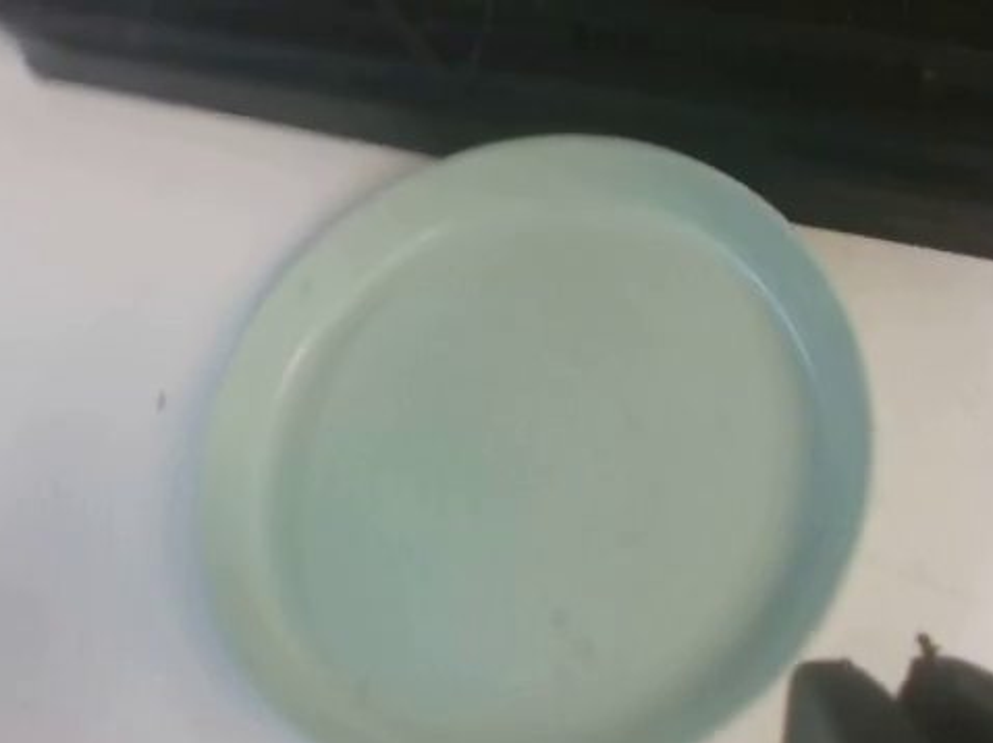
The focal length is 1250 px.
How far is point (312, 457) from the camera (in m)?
0.39
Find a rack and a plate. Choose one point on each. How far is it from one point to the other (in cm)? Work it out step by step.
Rack: pixel (584, 63), depth ≈ 34.6 cm
Plate: pixel (532, 470), depth ≈ 35.6 cm
Gap across the image ≈ 11.2 cm
Depth gap = 35.6 − 34.6 = 1.0 cm
Straight-line distance = √(gap across the image² + depth gap²) = √(11.2² + 1.0²) = 11.2 cm
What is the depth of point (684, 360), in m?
0.35
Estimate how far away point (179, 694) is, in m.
0.39
